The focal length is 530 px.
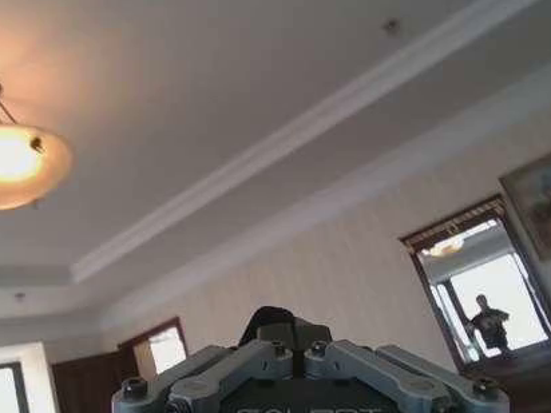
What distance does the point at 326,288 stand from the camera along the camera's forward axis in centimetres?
409.6

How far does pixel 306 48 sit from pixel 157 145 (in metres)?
0.98

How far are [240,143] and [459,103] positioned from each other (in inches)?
57.25

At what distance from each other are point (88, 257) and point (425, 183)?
8.685ft

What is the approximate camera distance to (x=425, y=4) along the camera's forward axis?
2.49 meters

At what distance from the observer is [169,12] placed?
6.598 ft

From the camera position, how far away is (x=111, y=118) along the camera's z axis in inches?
98.99

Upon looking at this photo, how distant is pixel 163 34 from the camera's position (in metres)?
2.10

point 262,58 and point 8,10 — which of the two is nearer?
point 8,10

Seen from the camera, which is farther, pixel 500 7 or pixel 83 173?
pixel 83 173

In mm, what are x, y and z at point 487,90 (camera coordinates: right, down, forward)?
(1348, -742, 3362)

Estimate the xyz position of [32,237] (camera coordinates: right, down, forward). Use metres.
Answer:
(-1.628, 0.206, 3.469)

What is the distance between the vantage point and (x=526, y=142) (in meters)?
3.39

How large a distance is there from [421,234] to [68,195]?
2.32 m

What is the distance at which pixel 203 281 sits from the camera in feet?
15.74

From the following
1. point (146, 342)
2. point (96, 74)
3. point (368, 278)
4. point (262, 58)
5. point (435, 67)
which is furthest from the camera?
point (146, 342)

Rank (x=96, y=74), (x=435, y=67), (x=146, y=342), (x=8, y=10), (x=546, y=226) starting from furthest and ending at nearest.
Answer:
(x=146, y=342), (x=546, y=226), (x=435, y=67), (x=96, y=74), (x=8, y=10)

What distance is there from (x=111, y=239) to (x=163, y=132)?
149.1 cm

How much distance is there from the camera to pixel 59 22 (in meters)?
1.87

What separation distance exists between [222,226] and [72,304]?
1807mm

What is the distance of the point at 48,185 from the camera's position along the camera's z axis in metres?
2.00

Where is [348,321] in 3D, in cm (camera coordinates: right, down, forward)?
(54.9, 87.1, 396.8)
